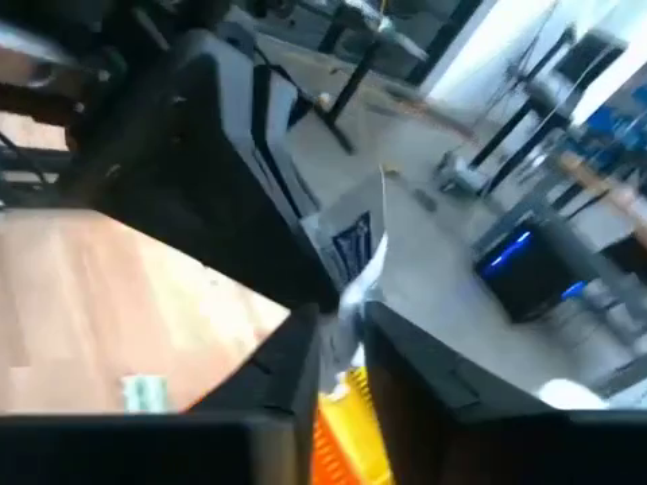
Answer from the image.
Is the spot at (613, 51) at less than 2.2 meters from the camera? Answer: nope
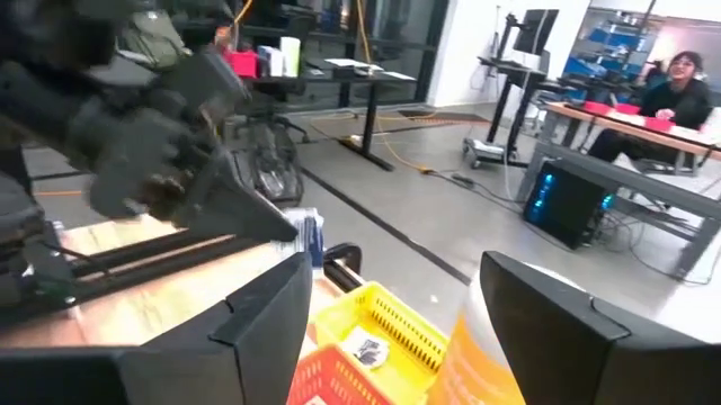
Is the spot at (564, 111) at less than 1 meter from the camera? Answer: nope
